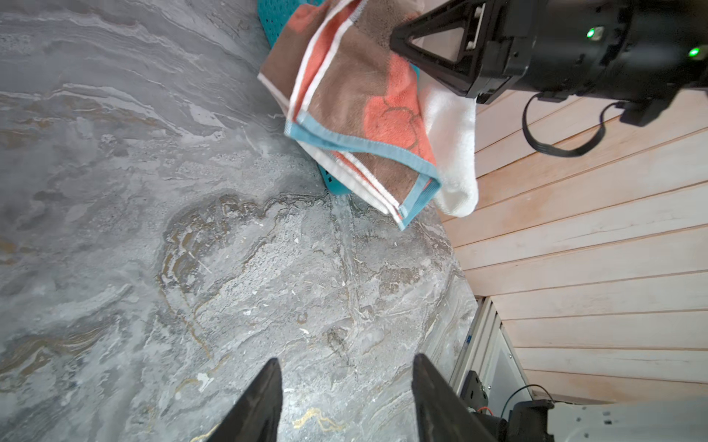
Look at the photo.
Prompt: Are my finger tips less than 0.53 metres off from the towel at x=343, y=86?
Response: yes

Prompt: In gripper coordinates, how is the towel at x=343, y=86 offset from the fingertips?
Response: 0.001 metres left; 0.094 metres up; 0.207 metres forward

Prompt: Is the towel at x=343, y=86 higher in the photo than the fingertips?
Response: yes

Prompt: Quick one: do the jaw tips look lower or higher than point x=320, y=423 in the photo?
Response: higher

